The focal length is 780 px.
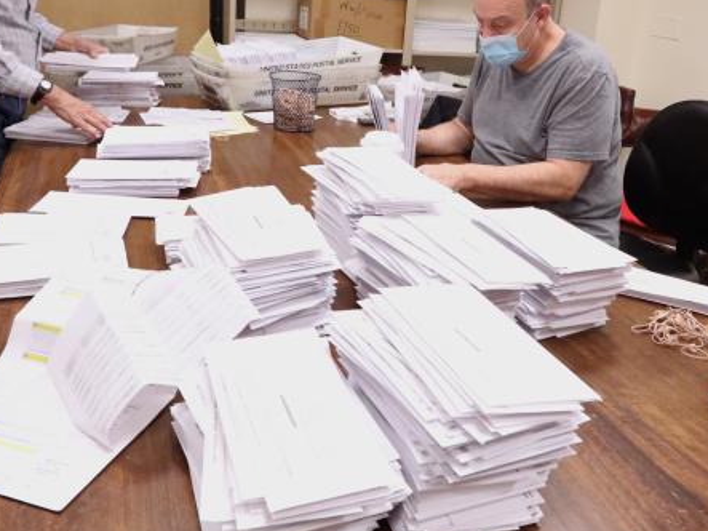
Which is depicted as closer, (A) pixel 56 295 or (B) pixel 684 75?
(A) pixel 56 295

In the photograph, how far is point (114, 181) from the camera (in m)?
1.80

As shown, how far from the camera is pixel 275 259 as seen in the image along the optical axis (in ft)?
3.78

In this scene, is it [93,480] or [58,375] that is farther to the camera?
[58,375]

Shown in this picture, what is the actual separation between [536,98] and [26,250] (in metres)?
1.29

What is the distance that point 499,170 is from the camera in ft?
6.27

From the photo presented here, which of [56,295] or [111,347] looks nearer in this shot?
[111,347]

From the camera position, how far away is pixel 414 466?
79 centimetres

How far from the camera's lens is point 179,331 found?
1067 mm

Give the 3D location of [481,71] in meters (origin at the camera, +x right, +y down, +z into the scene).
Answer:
(0.38, -0.58, 2.28)

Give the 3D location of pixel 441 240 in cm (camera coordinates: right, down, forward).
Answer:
(14, -4, 123)

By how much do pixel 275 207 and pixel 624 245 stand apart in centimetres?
141

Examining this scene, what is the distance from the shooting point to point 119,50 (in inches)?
113

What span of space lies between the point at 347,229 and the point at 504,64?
0.88m

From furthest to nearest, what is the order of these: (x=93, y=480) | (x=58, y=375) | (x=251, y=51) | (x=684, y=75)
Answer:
1. (x=684, y=75)
2. (x=251, y=51)
3. (x=58, y=375)
4. (x=93, y=480)

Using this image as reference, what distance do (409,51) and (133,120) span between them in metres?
1.94

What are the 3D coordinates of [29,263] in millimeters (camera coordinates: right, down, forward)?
(-525, -5, 1386)

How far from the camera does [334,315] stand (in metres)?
1.00

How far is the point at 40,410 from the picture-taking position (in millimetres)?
1021

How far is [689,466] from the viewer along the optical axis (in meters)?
0.94

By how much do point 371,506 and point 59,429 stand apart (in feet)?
1.38

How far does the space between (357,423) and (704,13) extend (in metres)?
3.66

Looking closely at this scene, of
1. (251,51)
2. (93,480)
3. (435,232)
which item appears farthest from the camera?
(251,51)
